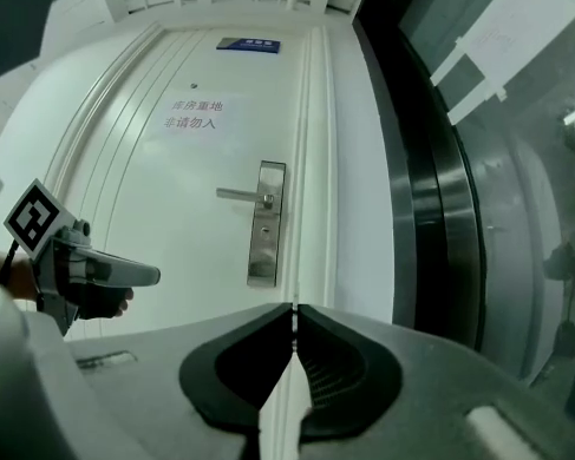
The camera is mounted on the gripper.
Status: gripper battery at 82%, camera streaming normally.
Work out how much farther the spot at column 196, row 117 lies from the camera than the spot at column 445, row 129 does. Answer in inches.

Approximately 4.4 inches.

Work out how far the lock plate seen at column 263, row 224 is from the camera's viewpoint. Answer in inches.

Approximately 17.5 inches.

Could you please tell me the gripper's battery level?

It is at 82%.

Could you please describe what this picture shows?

A wide-angle view from a gripper shows a closed white door with a metal lever handle, a sign and red Chinese writing, next to a dark-framed glass panel, with another gripper-like device on the left.

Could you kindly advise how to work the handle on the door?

Grip the lever and press it down gently.

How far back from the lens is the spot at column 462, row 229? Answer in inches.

That's 13.4 inches.

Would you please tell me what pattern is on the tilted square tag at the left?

It has a black-and-white blocky pattern, like a fiducial marker.

